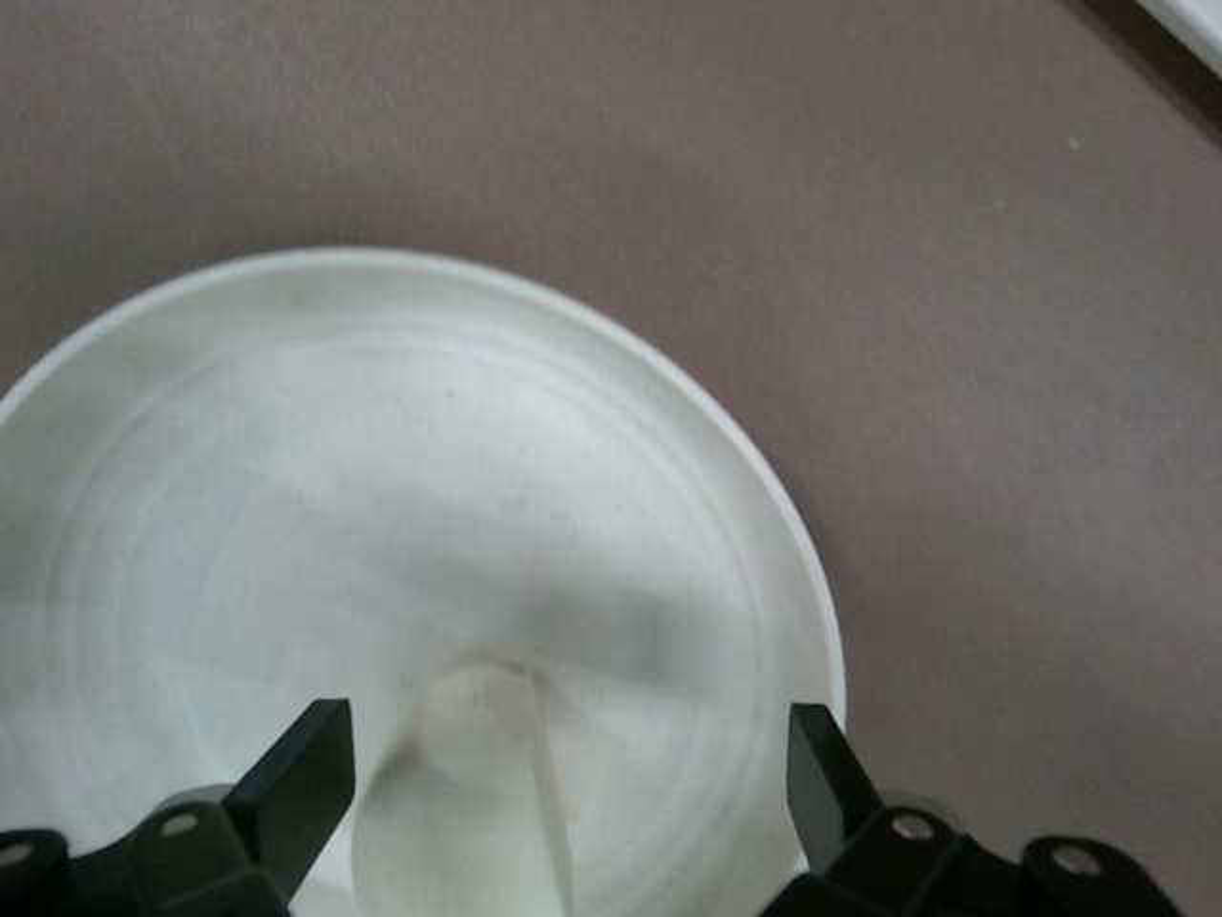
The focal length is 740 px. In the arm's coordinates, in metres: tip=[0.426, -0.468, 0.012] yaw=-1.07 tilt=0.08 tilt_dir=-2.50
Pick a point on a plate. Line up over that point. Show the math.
Plate: at (329, 472)
Spot straight below the gripper: (573, 712)
Offset right in the image ≈ -0.053 m
Offset up in the image ≈ 0.061 m
Image right, in the arm's axes = (cos(yaw), sin(yaw)) = (cos(-1.07), sin(-1.07)) = (0.480, -0.877)
Image up, in the arm's axes = (-sin(yaw), cos(yaw)) = (0.877, 0.480)
Move = offset right * image right + offset up * image up = -0.053 * (0.480, -0.877) + 0.061 * (0.877, 0.480) = (0.028, 0.076) m
Target = tip + move = (0.426, -0.468) + (0.028, 0.076) = (0.454, -0.392) m
Length of the move = sqrt(0.028^2 + 0.076^2) = 0.081 m
Lined up before the move (within 0.02 m)? 0.081 >= 0.02, so no
